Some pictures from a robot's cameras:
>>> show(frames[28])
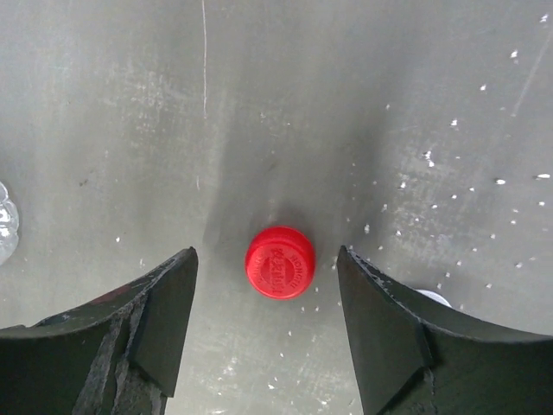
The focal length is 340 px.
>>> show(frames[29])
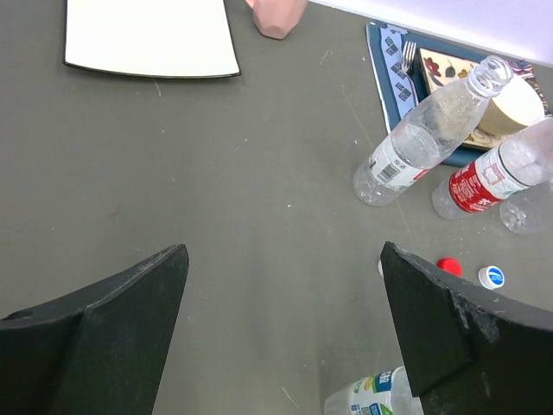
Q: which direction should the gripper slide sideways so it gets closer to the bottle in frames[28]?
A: left
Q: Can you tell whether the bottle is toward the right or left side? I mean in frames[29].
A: right
